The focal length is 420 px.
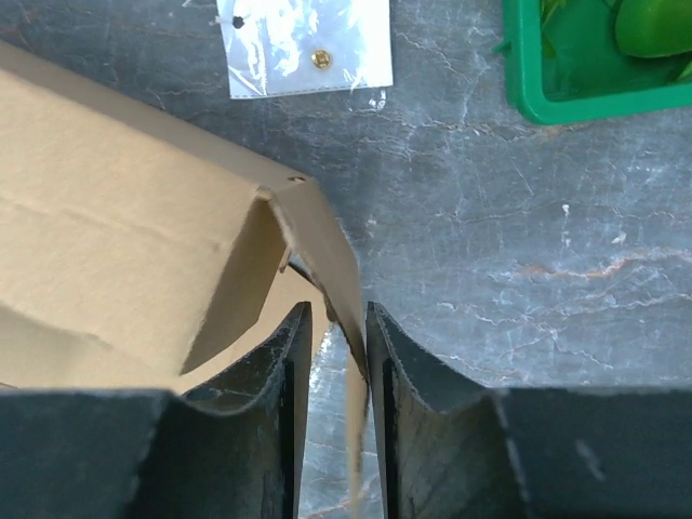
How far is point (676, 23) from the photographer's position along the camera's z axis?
0.241 metres

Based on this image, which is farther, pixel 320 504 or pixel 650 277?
pixel 320 504

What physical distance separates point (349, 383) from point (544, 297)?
0.529 ft

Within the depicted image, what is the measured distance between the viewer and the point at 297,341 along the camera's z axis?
0.110 meters

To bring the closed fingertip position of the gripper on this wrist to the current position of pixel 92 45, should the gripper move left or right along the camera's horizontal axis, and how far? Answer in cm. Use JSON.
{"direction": "left", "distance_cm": 16.2}

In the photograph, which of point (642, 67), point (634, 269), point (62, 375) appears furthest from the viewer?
point (62, 375)

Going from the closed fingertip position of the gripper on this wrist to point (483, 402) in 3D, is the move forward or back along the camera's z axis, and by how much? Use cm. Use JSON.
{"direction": "back", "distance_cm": 11.0}

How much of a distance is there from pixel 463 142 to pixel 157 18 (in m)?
0.216

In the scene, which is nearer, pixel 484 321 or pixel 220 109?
pixel 220 109

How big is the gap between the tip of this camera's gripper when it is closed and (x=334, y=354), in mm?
183

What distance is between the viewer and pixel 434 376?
3.29 inches

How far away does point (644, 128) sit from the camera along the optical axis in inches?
11.30

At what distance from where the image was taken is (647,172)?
0.294m

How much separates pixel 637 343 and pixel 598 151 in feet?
0.502

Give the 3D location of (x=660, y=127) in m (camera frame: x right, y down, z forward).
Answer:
(0.217, -0.091, 0.287)

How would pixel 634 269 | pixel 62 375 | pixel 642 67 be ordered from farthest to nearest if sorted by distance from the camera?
pixel 62 375
pixel 634 269
pixel 642 67

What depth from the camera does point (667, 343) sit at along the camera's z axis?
0.326 meters

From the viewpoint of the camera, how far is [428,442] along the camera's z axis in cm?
5.2

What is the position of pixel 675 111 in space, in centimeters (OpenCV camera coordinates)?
(22.5, -10.1, 28.5)

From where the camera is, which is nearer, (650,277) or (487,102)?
(487,102)

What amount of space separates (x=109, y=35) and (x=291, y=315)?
0.829 ft

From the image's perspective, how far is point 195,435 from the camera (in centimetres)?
4.3

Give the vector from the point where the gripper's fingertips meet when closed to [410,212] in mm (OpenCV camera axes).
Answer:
(49, -52, 150)

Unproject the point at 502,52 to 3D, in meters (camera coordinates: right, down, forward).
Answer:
(0.103, -0.135, 0.272)

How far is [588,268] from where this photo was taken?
0.311m

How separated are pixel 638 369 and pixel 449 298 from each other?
16.6cm
